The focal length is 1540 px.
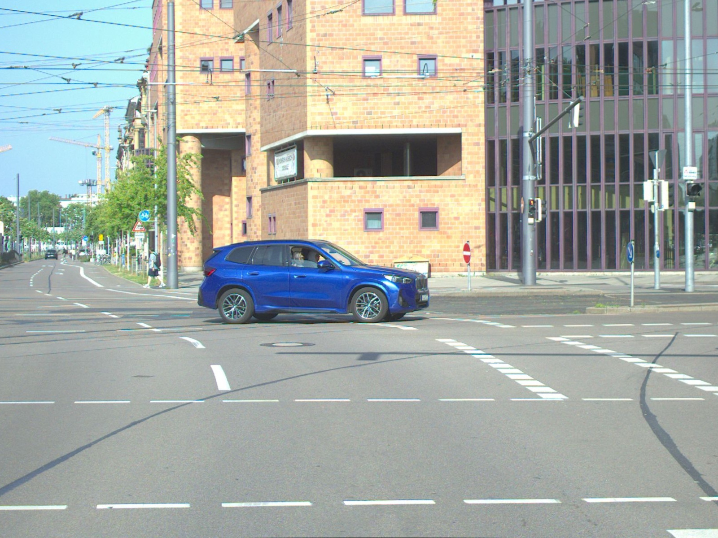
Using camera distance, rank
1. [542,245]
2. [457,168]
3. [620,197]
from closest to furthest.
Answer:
[542,245] < [620,197] < [457,168]

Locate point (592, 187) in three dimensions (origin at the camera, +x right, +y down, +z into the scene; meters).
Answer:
(9.89, -3.43, 65.07)

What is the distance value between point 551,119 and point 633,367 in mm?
40377

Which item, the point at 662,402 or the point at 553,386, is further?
the point at 553,386

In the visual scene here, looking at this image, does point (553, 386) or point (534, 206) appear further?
point (534, 206)

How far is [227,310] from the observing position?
30.0 m

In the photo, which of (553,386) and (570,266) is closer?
(553,386)

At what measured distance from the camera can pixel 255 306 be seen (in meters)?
29.8

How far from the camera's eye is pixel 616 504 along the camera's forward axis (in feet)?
29.7

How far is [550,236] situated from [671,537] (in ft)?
192

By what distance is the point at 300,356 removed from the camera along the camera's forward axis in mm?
20348

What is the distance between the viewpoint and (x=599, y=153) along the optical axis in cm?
6464

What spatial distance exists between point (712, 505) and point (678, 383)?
829cm

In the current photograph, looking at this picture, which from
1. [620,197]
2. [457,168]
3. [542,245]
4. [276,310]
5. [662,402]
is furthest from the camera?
[457,168]

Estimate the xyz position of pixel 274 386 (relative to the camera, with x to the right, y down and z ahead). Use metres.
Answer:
(-0.91, 1.26, 16.54)

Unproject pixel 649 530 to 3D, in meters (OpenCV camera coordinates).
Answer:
(1.54, 1.39, 8.19)

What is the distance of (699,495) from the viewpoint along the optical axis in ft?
30.9

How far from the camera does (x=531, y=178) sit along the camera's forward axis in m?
66.5

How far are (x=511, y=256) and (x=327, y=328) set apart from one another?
135ft

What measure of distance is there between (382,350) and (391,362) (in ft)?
6.66

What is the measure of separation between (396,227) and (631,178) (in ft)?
38.9

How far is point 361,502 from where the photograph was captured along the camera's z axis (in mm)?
9040

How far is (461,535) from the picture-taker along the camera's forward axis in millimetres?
8052
